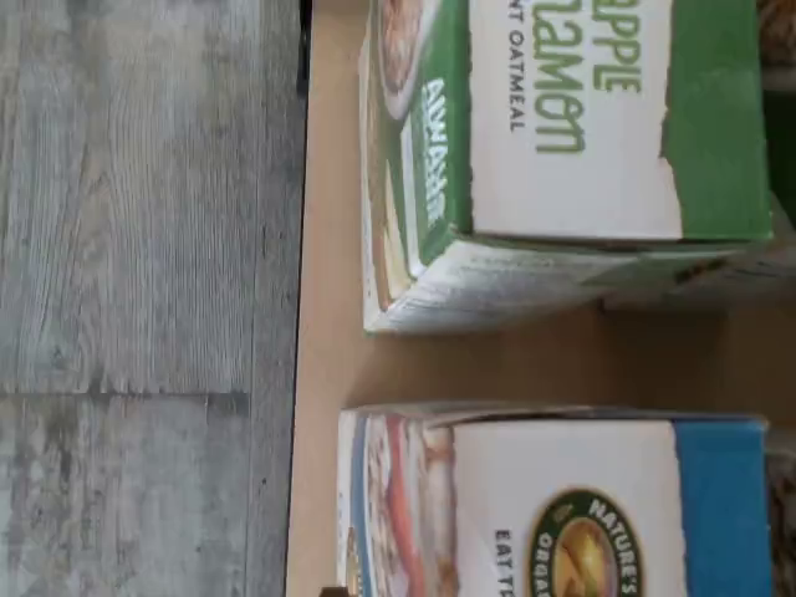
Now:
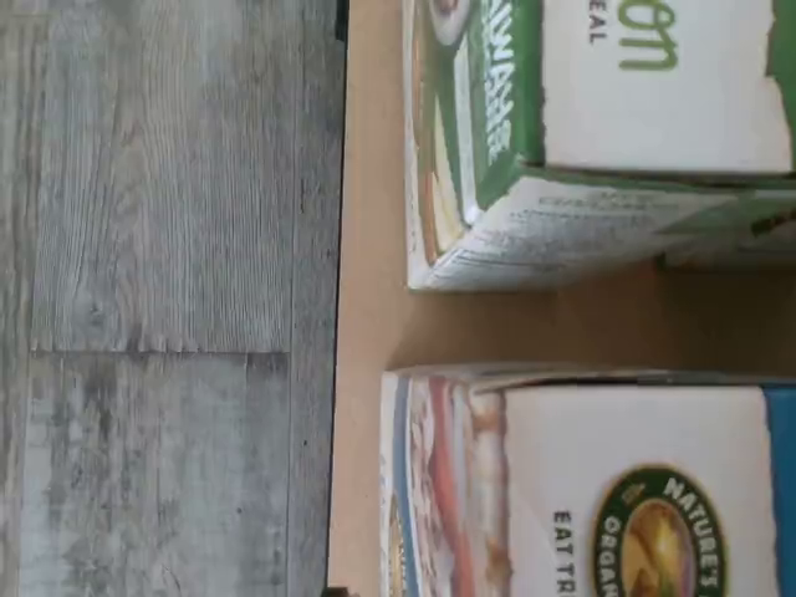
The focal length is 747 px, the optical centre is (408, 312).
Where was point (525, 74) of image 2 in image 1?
[455, 156]
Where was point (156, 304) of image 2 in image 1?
[118, 346]
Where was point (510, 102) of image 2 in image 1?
[444, 179]
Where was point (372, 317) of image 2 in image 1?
[330, 359]
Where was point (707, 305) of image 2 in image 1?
[641, 347]
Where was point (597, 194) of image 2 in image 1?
[520, 255]
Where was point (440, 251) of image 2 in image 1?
[391, 299]
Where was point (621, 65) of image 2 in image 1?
[537, 149]
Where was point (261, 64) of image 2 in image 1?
[225, 117]
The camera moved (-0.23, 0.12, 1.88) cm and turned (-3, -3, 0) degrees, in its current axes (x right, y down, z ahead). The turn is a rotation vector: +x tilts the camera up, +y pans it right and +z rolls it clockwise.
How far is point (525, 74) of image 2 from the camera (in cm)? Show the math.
Match in image 1: (455, 156)
Lens distortion: small
Corrected for the turn = (455, 156) rotated by (3, 3, 0) degrees = (495, 114)
Parallax in y = 114 - 74 = 40 px
Pixels from centre = 114 - 312 = -198 px
Depth = (focal length * move down - pixels from centre * move ahead) / parallax = (747 * 0.12 - (-198) * 1.88) / 40 = (89.64 - (-372.24)) / 40 = 461.88 / 40 = 11.5 cm
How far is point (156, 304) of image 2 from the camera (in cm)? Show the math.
Match in image 1: (118, 346)
Lens distortion: small
Corrected for the turn = (118, 346) rotated by (3, 3, 0) degrees = (162, 307)
Parallax in x = 162 - 156 = 6 px, too small to triangulate
Depth: about 39.5 cm
